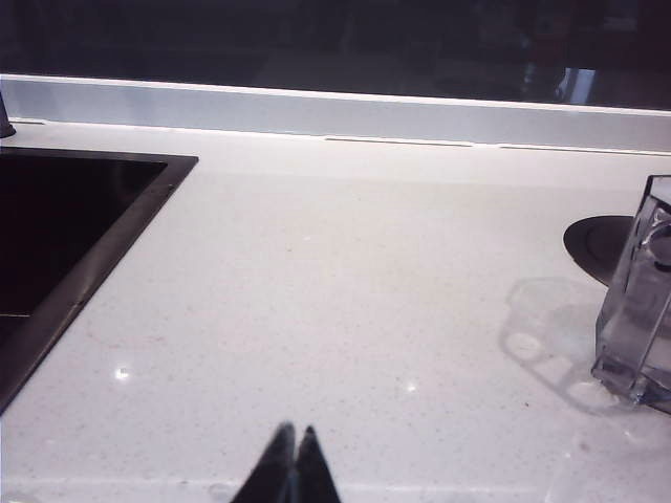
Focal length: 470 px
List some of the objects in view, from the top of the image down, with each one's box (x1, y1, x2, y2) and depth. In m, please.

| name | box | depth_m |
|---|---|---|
| black faucet | [0, 92, 16, 138] | 0.579 |
| black sink | [0, 148, 197, 413] | 0.398 |
| black round disc | [563, 216, 634, 285] | 0.404 |

